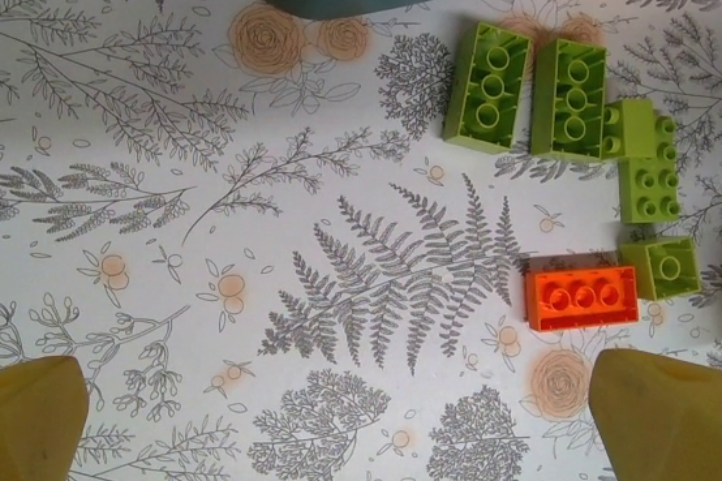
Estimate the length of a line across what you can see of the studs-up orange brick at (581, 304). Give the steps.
True span: about 3.2 cm
Edges: (578, 268), (584, 326)
Span in the image = sqrt((584 - 578)^2 + (326 - 268)^2) = 58 px
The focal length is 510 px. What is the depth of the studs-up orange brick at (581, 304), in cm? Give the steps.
Depth = focal length * true span / span in the image = 510 * 3.2 / 58 = 28.1 cm
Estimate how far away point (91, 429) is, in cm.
23.9
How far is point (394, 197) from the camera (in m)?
0.275
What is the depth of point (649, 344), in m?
0.300
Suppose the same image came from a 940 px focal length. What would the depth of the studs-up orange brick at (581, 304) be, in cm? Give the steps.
Depth = focal length * true span / span in the image = 940 * 3.2 / 58 = 51.9 cm
